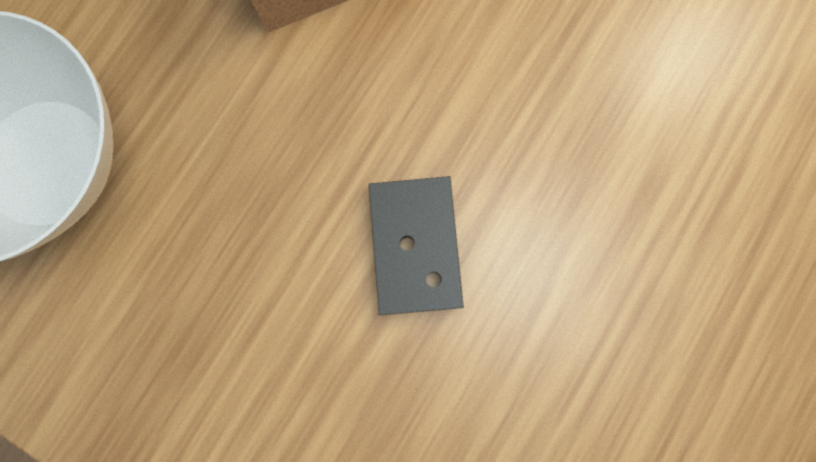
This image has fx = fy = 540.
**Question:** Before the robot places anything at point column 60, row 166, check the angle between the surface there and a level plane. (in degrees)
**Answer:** 0°

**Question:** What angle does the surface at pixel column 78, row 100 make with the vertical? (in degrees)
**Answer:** 33°

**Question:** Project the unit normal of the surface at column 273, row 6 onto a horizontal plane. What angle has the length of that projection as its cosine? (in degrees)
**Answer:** 0°

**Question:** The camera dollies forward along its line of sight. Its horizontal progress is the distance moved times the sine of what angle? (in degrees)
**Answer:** 8°

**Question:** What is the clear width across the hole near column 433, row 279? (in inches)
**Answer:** 0.3 inches

